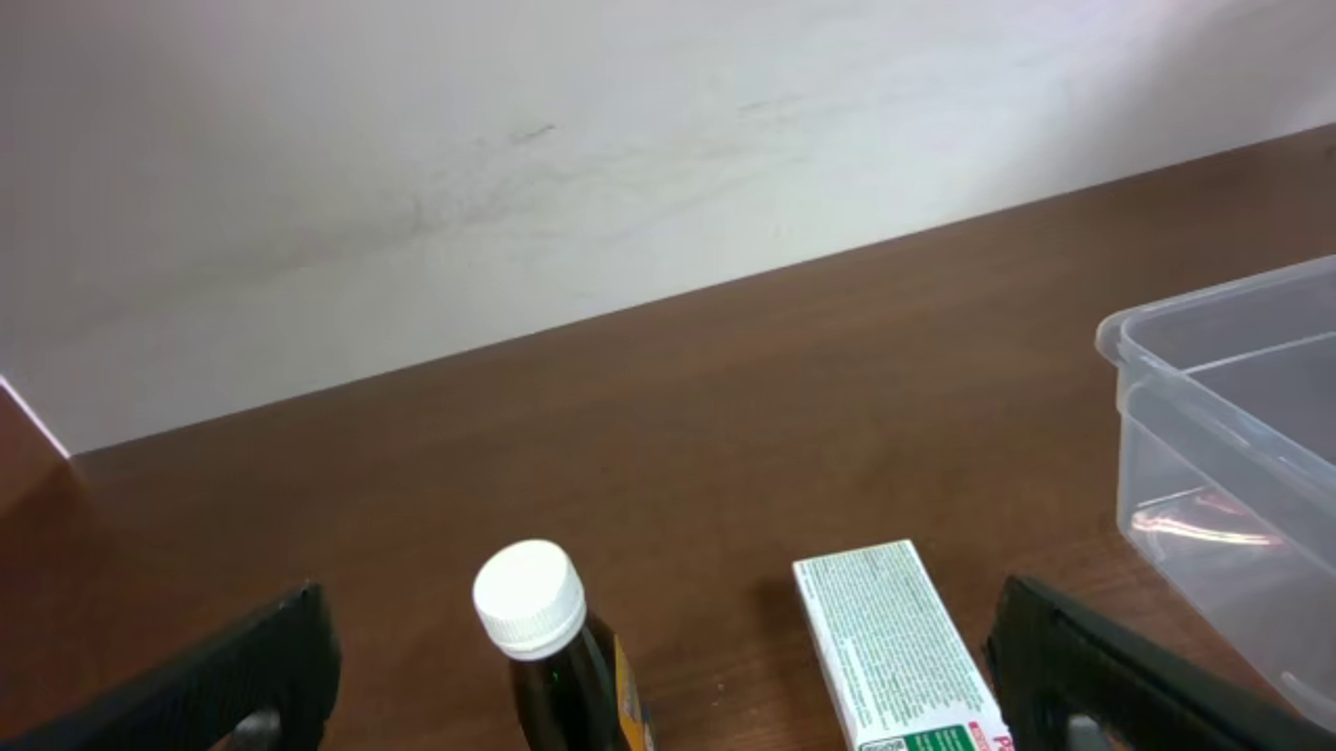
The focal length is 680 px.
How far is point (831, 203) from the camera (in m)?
0.620
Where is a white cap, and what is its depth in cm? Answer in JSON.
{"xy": [527, 585], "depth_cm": 17.3}
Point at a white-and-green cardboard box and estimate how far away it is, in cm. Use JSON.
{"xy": [911, 695], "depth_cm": 22.9}
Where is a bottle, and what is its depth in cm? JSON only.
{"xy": [577, 699], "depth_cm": 18.6}
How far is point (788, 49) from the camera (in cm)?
55.5
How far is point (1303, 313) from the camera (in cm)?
26.2
